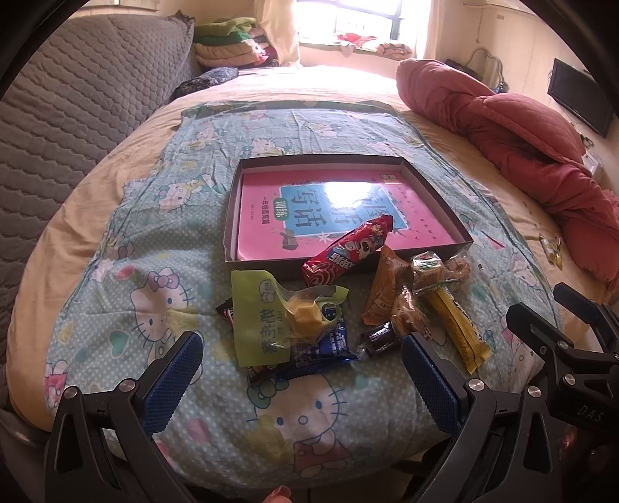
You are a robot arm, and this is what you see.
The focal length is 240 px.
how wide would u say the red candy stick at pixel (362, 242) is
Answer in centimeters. 2.7cm or so.
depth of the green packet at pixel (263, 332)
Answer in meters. About 0.178m.
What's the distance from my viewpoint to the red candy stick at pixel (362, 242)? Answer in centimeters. That's 21.2cm.
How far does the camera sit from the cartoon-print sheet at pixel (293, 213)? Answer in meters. The camera is 0.311m from the cartoon-print sheet at pixel (293, 213).
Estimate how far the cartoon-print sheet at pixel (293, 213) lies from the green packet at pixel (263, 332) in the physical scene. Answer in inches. Estimated: 7.1in.
